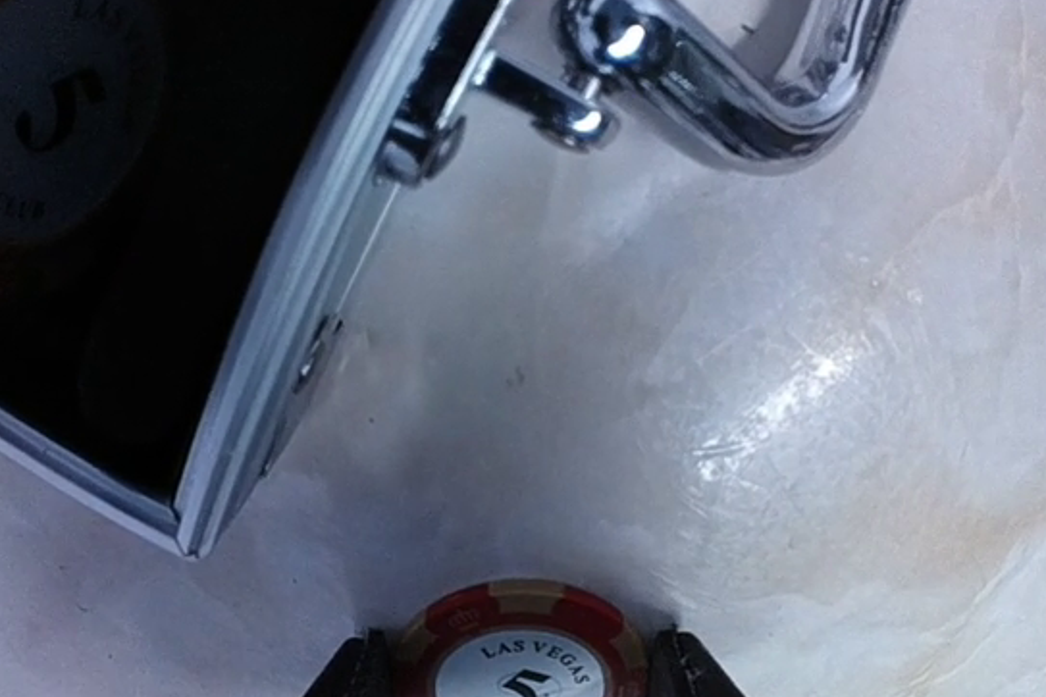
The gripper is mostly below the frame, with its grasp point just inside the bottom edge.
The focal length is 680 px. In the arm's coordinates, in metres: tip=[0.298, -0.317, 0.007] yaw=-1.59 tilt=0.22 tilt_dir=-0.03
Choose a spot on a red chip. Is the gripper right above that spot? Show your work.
Red chip: pixel (523, 694)
Where the gripper would land: (519, 667)
Gap right in the picture ≈ 0.001 m
Gap up in the picture ≈ -0.003 m
Picture right, in the arm's axes = (cos(yaw), sin(yaw)) = (cos(-1.59), sin(-1.59)) = (-0.019, -1.000)
Picture up, in the arm's axes = (-sin(yaw), cos(yaw)) = (1.000, -0.019)
Move = gap right × picture right + gap up × picture up = 0.001 × (-0.019, -1.000) + (-0.003) × (1.000, -0.019) = (-0.003, -0.001) m
Goal = tip + move = (0.298, -0.317) + (-0.003, -0.001) = (0.295, -0.318) m
Length of the move = √((-0.003)² + (-0.001)²) = 0.003 m
Lined up (within 0.02 m)? 0.003 < 0.02, so yes
